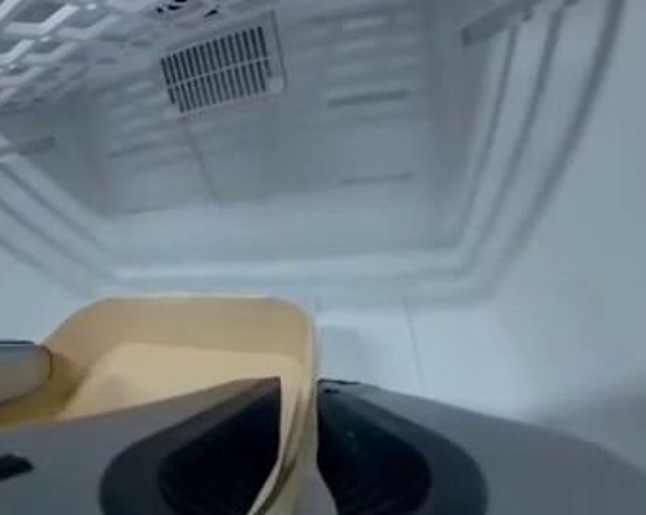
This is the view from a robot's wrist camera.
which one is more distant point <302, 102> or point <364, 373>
Point <302, 102>
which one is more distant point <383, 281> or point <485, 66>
Point <383, 281>
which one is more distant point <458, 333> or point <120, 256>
Point <120, 256>
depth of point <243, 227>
Approx. 252 millimeters
